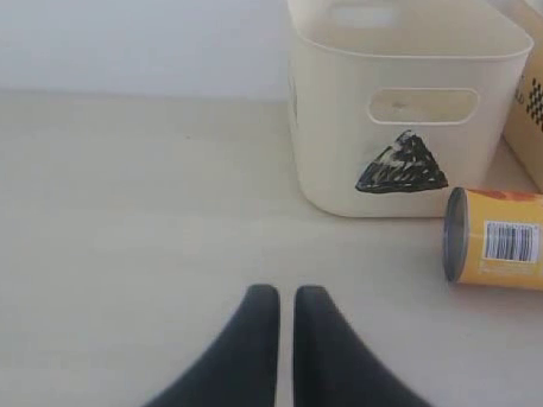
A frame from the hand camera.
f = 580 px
In this picture, how far from the camera is the spot at pixel (475, 103)? Answer in cm. Just the number. 42.7
From where this photo was taken, how far away is the spot at pixel (48, 228)? Answer in cm. Just the number. 47.0
Which is closer to the camera if you compare the spot at pixel (503, 390) and the spot at pixel (21, 234)? spot at pixel (503, 390)
What's the distance between the spot at pixel (519, 32) and the spot at pixel (109, 142)? Answer in cm. Just the number. 39.3
